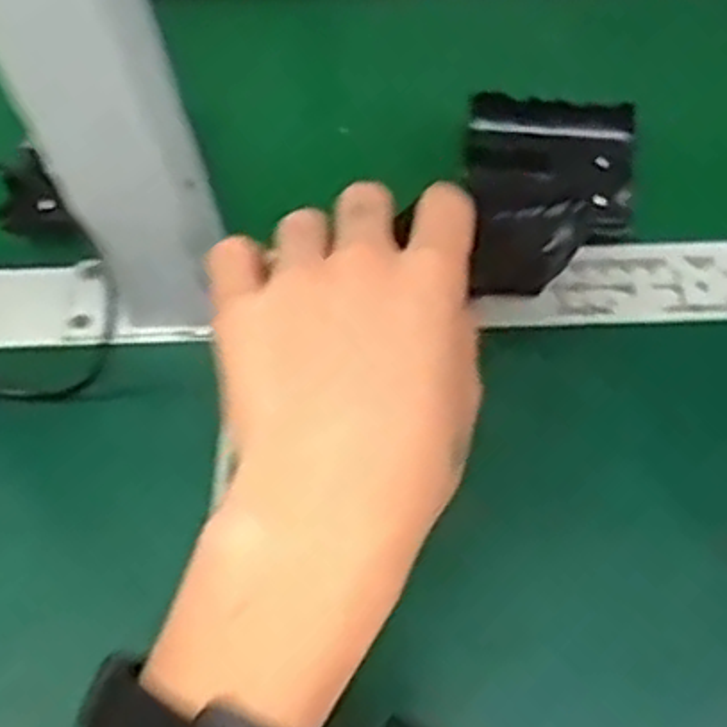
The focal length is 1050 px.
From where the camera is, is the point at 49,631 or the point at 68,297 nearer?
the point at 49,631

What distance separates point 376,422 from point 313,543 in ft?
0.128

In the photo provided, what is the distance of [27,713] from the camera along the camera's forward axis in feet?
1.301

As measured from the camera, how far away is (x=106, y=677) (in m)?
0.310

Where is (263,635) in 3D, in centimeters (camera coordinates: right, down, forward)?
(-2.6, 7.3, 30.7)

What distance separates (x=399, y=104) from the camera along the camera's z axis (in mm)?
509

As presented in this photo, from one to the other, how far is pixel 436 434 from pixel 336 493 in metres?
0.036

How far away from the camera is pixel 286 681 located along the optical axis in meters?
0.304

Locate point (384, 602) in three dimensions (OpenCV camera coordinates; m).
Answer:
(0.007, 0.068, 0.318)

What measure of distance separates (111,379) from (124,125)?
0.124 meters

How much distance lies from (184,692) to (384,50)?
32.5 cm

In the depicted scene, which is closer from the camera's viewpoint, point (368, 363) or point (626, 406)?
point (368, 363)

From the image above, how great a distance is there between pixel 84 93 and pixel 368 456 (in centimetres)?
14.7

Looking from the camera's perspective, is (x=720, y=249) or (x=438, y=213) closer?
(x=438, y=213)

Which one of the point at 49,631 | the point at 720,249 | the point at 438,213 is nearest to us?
the point at 438,213

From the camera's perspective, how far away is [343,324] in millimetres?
328

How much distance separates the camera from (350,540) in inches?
12.57

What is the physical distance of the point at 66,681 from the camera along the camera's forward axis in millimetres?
400

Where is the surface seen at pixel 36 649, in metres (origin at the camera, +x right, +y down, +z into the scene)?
(-0.112, 0.097, 0.405)

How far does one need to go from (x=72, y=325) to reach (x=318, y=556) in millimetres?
199

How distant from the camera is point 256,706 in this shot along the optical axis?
0.299 m

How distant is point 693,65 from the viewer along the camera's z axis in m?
0.657

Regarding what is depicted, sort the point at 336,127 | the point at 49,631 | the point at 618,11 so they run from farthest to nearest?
the point at 618,11 → the point at 336,127 → the point at 49,631
